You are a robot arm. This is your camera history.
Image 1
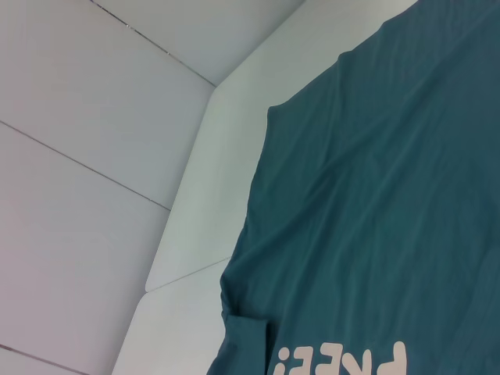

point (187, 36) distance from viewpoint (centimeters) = 115.4
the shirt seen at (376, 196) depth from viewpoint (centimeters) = 49.6
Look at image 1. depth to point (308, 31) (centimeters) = 90.9
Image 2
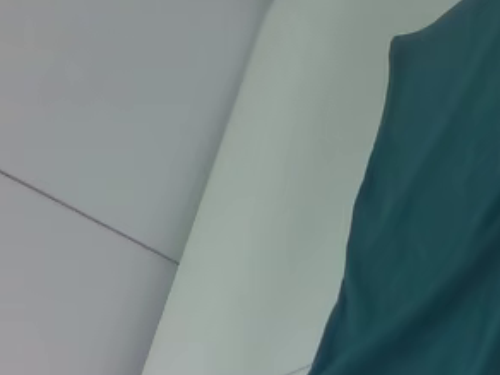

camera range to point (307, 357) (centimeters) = 73.1
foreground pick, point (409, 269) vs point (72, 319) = point (409, 269)
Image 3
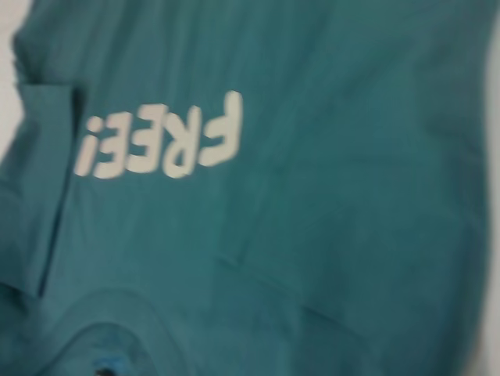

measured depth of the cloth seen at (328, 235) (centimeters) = 24.1
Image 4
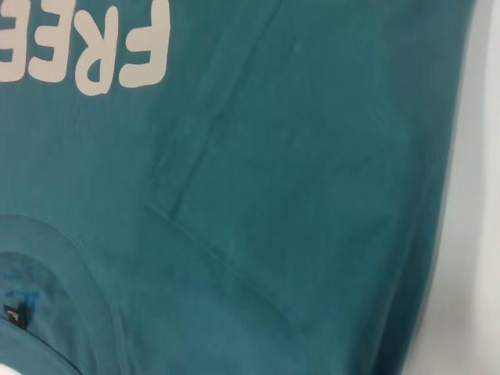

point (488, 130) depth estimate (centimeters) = 19.0
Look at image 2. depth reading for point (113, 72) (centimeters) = 115.1
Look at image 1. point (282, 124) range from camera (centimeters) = 79.1
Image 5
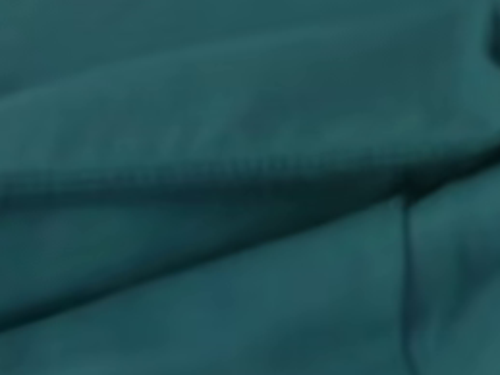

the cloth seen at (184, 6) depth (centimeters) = 31.4
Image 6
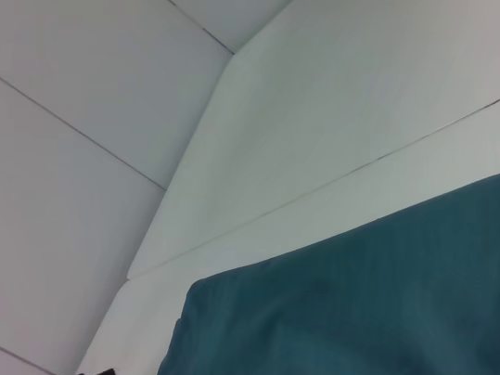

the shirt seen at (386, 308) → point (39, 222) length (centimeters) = 71.2
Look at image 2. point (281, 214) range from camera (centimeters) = 91.2
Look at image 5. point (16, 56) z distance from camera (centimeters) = 31.7
